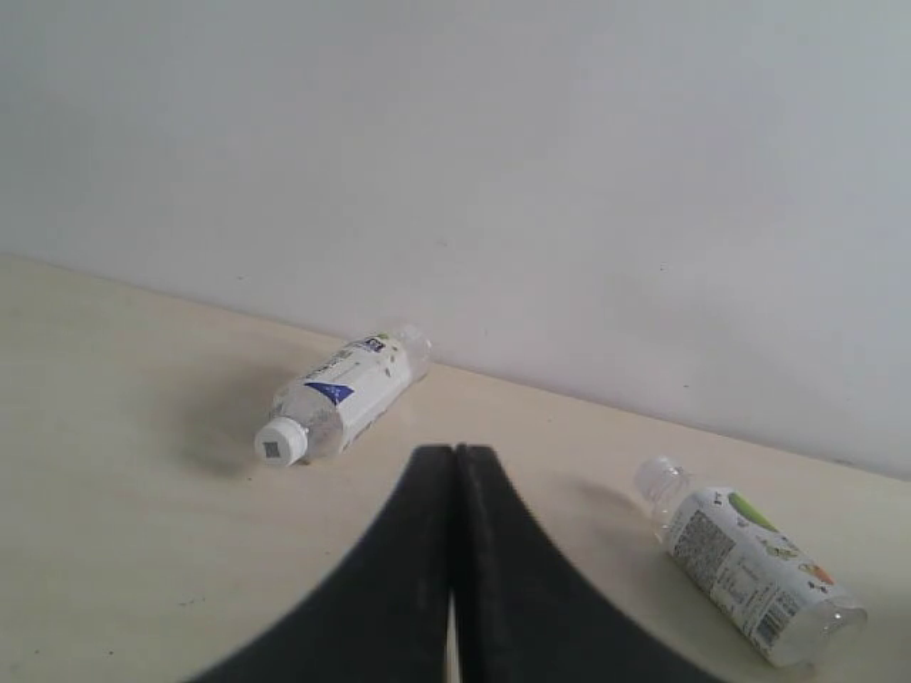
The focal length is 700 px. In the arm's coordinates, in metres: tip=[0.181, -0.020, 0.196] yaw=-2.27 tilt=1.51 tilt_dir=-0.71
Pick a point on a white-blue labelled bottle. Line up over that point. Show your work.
White-blue labelled bottle: at (346, 396)
Spot straight below the gripper: below the picture
Offset right in the picture ≈ -0.016 m
Offset up in the picture ≈ 0.322 m
Picture right, in the arm's axes = (cos(yaw), sin(yaw)) = (cos(-2.27), sin(-2.27)) = (-0.644, -0.765)
Picture up, in the arm's axes = (-sin(yaw), cos(yaw)) = (0.765, -0.644)
Move = offset right · picture right + offset up · picture up = -0.016 · (-0.644, -0.765) + 0.322 · (0.765, -0.644) = (0.257, -0.195) m
New position = tip + move = (0.181, -0.020) + (0.257, -0.195) = (0.438, -0.215) m
Length of the move = √(0.257² + (-0.195)²) = 0.323 m
Lined up before moving (within 0.02 m)? 0.323 ≥ 0.02, so no
